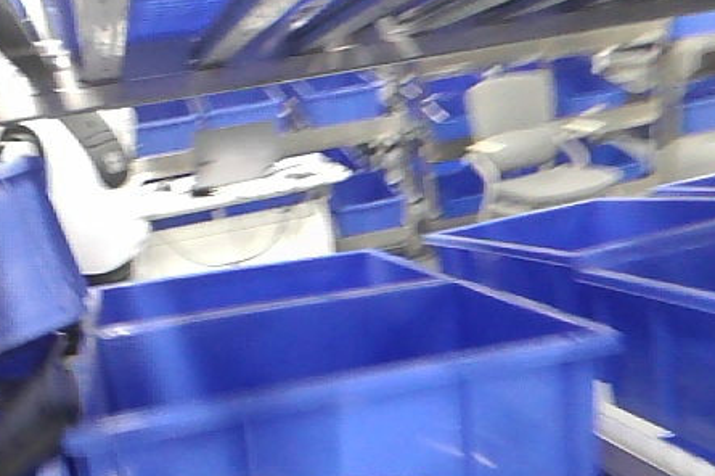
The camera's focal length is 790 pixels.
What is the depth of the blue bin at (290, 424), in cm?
69.2
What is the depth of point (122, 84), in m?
1.112
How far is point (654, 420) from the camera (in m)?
0.857
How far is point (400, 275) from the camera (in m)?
1.148
